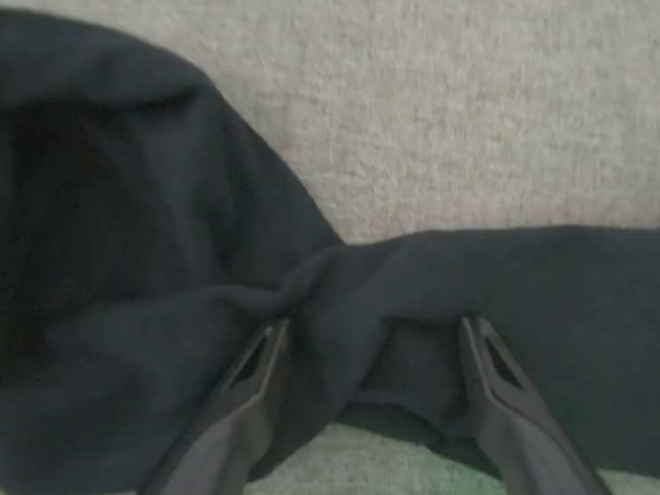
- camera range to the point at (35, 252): 107 millimetres.
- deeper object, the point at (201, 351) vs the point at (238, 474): The point at (201, 351).
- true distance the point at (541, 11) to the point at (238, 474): 155 millimetres.
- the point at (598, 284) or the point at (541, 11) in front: The point at (598, 284).
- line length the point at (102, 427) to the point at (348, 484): 57 millimetres.
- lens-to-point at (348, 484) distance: 104 millimetres.
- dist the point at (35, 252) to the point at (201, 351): 46 millimetres.
